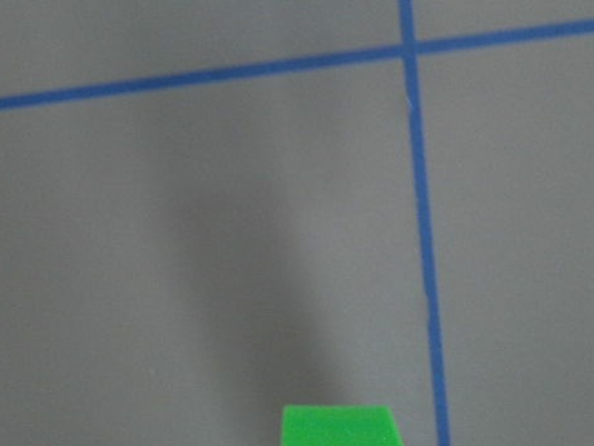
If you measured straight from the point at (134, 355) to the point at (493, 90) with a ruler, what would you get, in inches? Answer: Approximately 13.7 inches.
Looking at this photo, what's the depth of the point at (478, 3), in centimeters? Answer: Depth: 42.9 centimeters.
